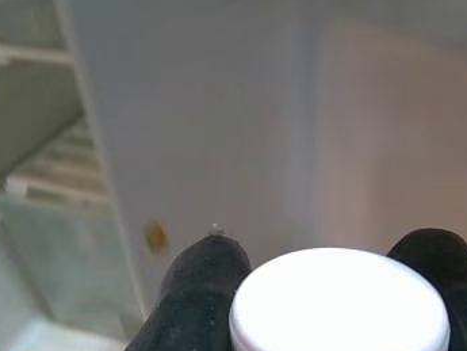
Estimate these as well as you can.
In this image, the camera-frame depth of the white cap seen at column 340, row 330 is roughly 61 mm.
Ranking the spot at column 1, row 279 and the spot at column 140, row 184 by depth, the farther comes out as the spot at column 1, row 279.
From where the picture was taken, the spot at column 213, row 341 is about 64 mm away.
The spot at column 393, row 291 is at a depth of 66 mm.
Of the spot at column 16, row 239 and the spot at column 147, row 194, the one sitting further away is the spot at column 16, row 239.
